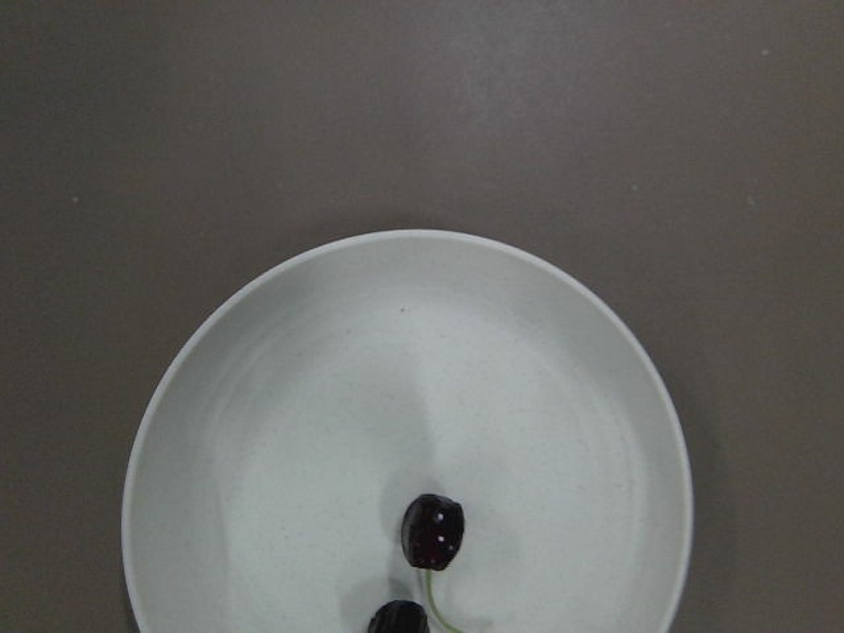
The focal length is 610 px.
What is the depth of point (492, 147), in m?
0.257
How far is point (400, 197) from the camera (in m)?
0.251
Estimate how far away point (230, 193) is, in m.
0.244
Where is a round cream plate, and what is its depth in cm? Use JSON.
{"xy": [330, 396], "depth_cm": 23.8}
